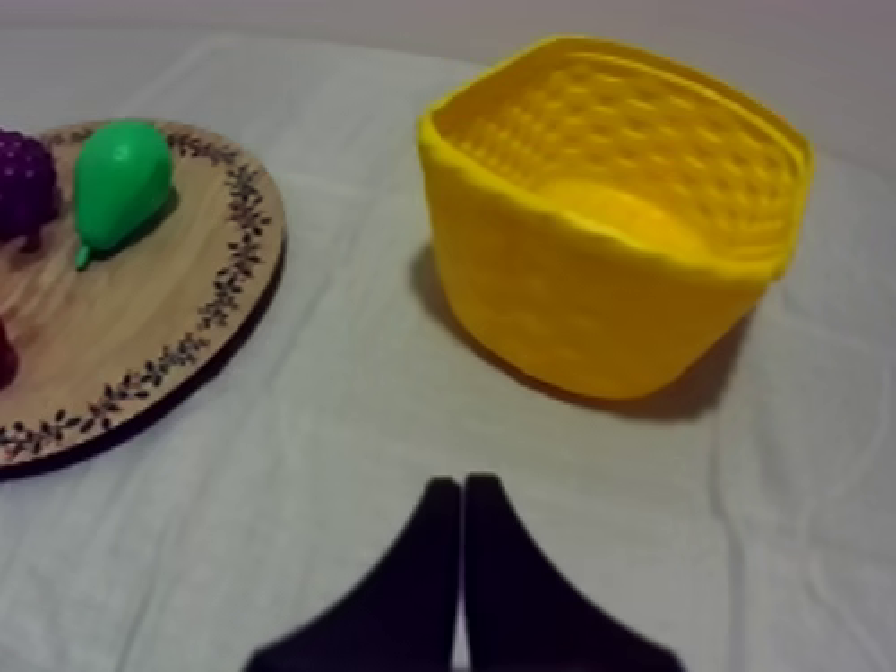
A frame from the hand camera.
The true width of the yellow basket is 6.3 in.
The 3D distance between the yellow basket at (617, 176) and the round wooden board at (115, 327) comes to 13.2 in.
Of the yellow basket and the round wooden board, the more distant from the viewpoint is the yellow basket.
